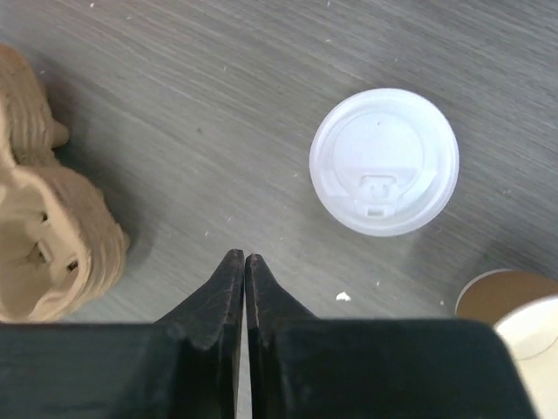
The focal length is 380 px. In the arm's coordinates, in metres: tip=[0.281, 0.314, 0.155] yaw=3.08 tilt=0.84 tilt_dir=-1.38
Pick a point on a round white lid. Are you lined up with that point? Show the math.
Round white lid: at (384, 161)
Where the gripper would land, going straight down: (296, 225)
Error right in the picture ≈ 0.060 m
Error up in the picture ≈ 0.046 m
Picture right, in the arm's axes = (cos(yaw), sin(yaw)) = (cos(3.08), sin(3.08)) = (-0.998, 0.062)
Picture up, in the arm's axes = (-sin(yaw), cos(yaw)) = (-0.062, -0.998)
Move = error right * picture right + error up * picture up = 0.060 * (-0.998, 0.062) + 0.046 * (-0.062, -0.998) = (-0.063, -0.042) m
Target = tip + move = (0.281, 0.314) + (-0.063, -0.042) = (0.218, 0.272) m
Distance to move = sqrt((-0.063)^2 + (-0.042)^2) = 0.076 m
Lined up (within 0.02 m)? 0.076 >= 0.02, so no
